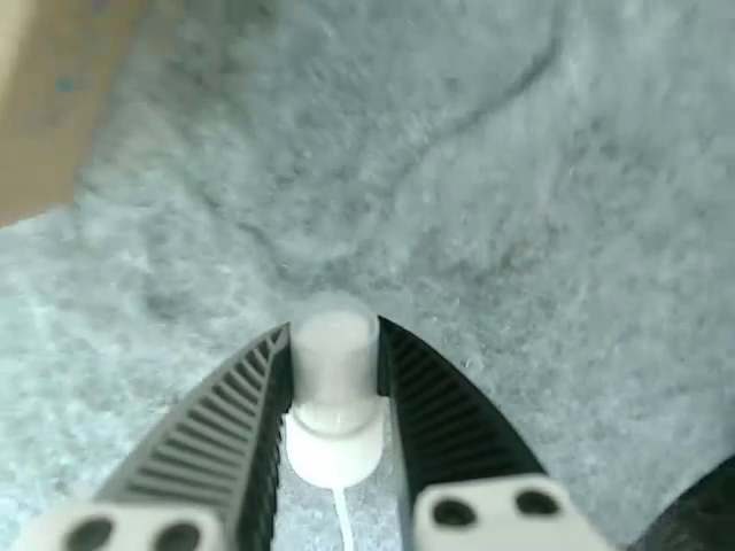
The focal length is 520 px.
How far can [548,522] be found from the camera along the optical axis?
0.07 m

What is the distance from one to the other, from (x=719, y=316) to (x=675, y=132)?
0.237ft

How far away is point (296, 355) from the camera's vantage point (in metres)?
0.12

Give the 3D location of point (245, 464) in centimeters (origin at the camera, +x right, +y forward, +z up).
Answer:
(-2.1, 8.8, -3.1)

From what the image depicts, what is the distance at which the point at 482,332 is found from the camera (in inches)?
8.08

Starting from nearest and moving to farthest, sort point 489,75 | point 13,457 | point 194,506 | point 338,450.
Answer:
point 194,506 < point 338,450 < point 489,75 < point 13,457

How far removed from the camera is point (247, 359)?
117 millimetres

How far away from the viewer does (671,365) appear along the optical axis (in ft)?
0.67

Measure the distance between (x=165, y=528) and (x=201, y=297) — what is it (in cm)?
15.7

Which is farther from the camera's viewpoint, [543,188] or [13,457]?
[13,457]

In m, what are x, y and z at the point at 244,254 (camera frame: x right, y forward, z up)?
(-0.050, 0.212, 0.010)

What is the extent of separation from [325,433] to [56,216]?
0.512ft

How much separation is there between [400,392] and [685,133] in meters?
0.14

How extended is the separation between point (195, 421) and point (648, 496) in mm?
209

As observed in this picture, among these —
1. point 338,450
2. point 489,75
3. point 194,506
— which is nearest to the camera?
point 194,506

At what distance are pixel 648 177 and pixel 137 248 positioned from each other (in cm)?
19.8

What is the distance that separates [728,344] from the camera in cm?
20.0

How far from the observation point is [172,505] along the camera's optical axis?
0.08 meters

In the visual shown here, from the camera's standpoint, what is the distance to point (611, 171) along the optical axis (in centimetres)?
18.4

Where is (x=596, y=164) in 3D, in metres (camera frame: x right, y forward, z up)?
(0.081, 0.183, 0.040)

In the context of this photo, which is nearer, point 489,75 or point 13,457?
point 489,75

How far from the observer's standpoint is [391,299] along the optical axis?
20.4 cm

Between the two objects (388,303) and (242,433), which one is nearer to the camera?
(242,433)
